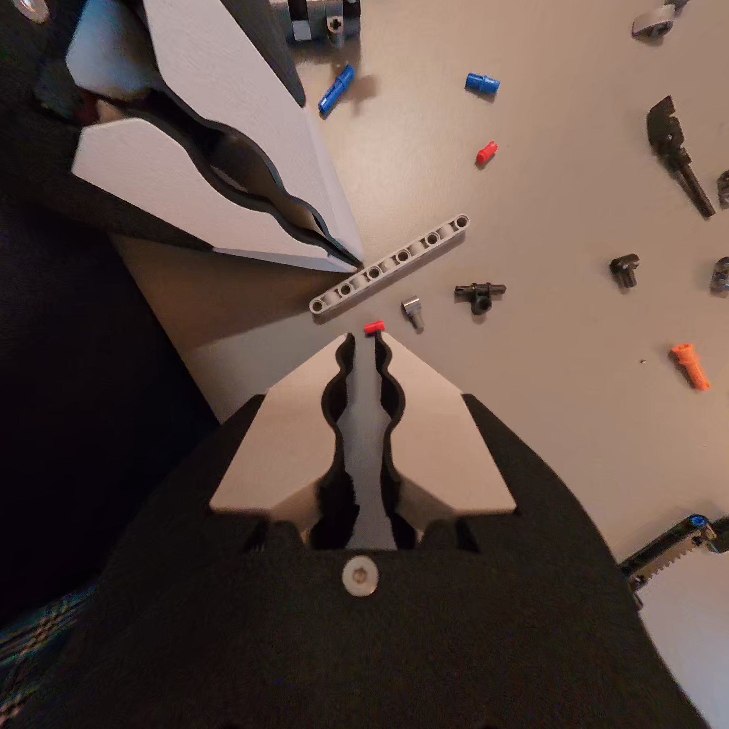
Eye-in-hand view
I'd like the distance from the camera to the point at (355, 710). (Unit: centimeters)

Approx. 3.7cm

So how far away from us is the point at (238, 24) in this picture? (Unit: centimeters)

Approx. 8.2cm

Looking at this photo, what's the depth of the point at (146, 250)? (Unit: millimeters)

Approx. 160mm

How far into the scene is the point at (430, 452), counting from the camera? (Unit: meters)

Approx. 0.075m

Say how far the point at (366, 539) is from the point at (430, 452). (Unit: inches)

Approx. 4.3in

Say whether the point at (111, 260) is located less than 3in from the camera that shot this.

No

